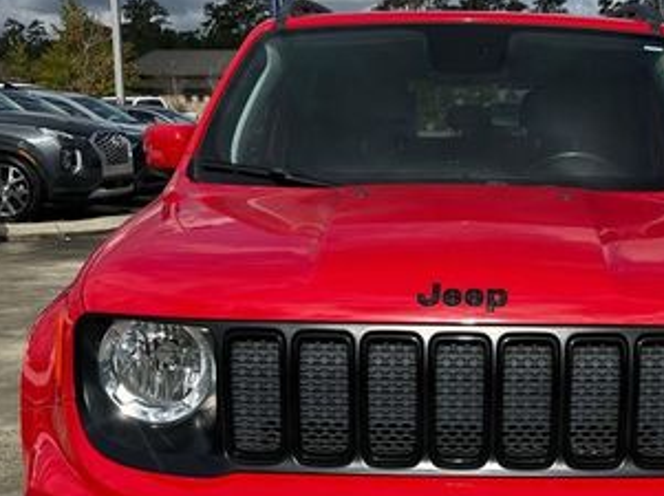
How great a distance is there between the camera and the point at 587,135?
330 centimetres

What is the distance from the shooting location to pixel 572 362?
2.11 meters

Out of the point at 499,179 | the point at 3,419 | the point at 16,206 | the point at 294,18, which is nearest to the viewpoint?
the point at 499,179

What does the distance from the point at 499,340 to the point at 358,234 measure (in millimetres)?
460

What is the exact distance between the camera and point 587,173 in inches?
123

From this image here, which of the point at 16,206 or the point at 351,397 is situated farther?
the point at 16,206

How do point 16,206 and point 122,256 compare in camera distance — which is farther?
point 16,206

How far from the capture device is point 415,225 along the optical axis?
8.10 feet

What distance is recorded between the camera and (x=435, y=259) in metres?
2.24

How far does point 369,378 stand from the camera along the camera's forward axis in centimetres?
216

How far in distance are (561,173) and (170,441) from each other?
143 centimetres

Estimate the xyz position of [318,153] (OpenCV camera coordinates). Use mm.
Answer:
(-34, -274, 3314)

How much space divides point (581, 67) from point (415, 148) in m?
0.67

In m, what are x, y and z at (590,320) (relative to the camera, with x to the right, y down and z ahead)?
(0.49, 0.14, 2.09)

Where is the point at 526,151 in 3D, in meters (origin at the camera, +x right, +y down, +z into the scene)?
(0.57, -0.29, 3.25)

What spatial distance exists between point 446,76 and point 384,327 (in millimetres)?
1546

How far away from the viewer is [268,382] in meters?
2.21

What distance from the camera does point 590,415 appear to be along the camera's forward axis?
82.9 inches

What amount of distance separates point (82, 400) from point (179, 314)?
11.4 inches

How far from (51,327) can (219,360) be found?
1.63 feet

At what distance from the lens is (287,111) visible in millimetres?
3497

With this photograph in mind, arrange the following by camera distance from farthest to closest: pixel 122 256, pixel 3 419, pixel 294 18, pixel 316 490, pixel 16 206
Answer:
pixel 16 206 > pixel 3 419 > pixel 294 18 > pixel 122 256 > pixel 316 490
